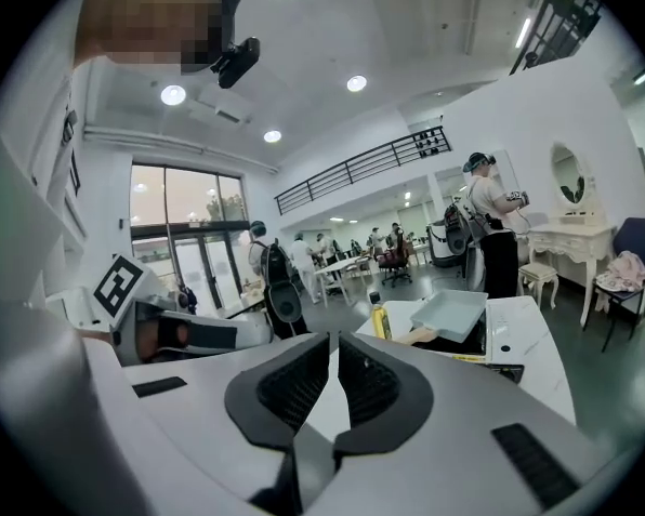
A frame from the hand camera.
Operator: Which object, the spot at (x=453, y=312) or the surface at (x=224, y=151), has more distance to the camera? Reply in plain English.
Robot: I'd go with the surface at (x=224, y=151).
Operator: Depth reading at the surface at (x=435, y=253)? Reply in plain English.
Robot: Close to 3.39m.
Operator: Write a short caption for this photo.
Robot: Gripper view of people working in a bright white room
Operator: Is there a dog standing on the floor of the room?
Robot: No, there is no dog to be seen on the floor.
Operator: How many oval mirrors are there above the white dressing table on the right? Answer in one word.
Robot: One
Operator: Depth estimate for the surface at (x=282, y=215), please. Reply in plain English.
Robot: Looks like 5.92m.
